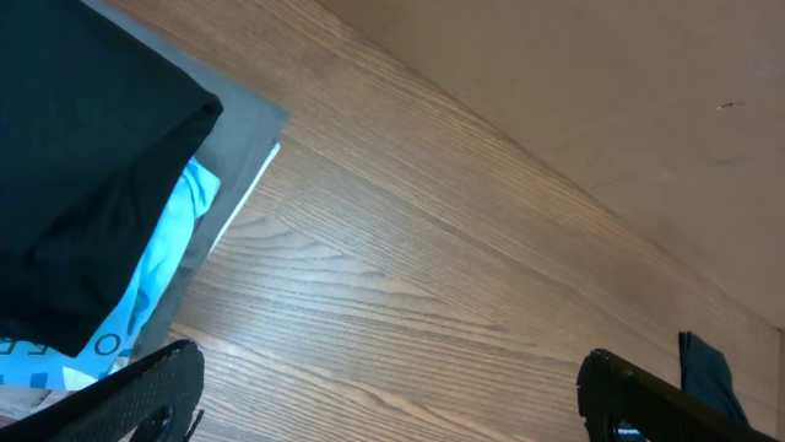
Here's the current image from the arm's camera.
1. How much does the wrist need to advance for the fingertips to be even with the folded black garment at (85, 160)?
Estimated 0.158 meters.
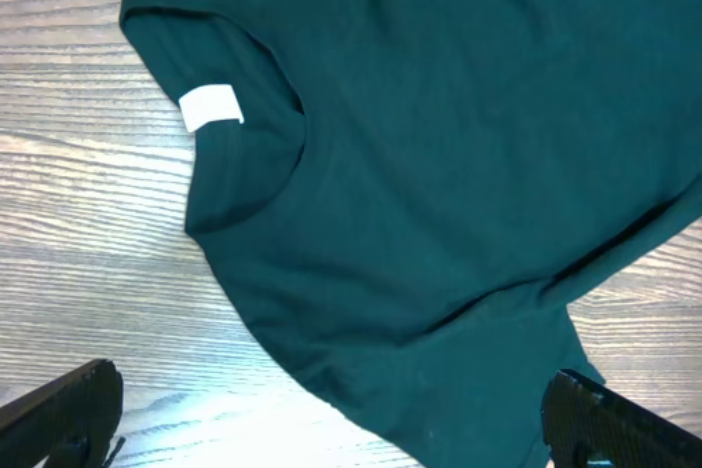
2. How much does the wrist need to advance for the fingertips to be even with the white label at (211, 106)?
Estimated 0.227 meters.
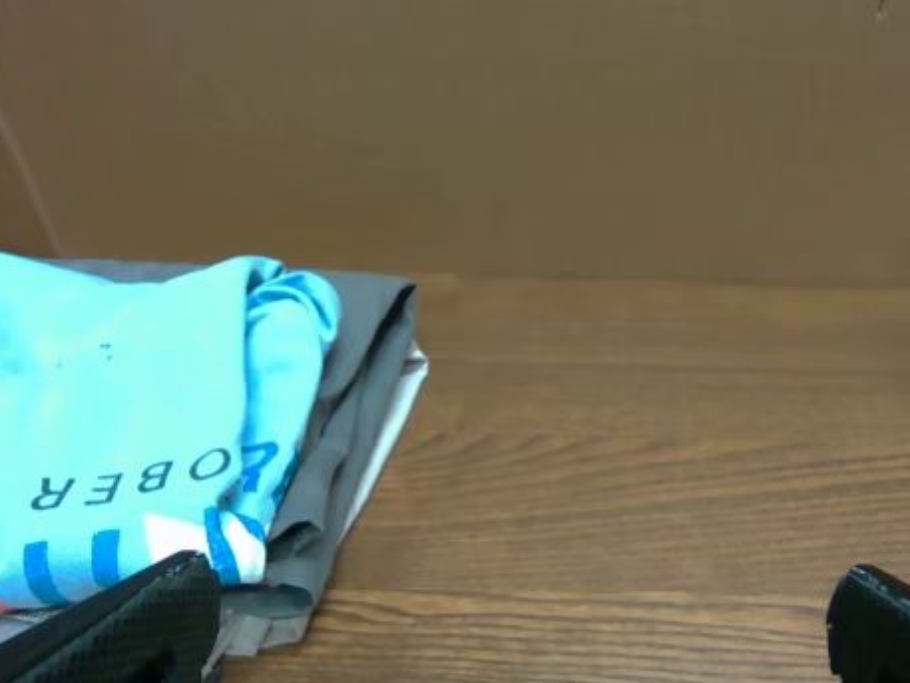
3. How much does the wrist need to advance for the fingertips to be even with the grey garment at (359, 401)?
Estimated 0.236 meters.
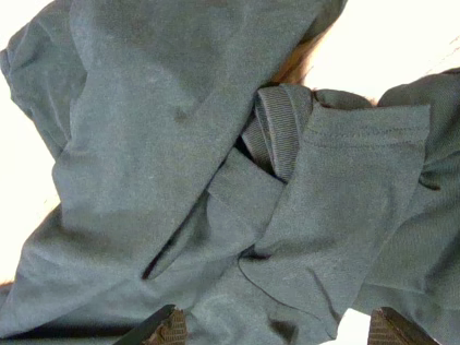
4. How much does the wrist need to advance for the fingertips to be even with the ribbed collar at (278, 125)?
Estimated 0.107 meters.
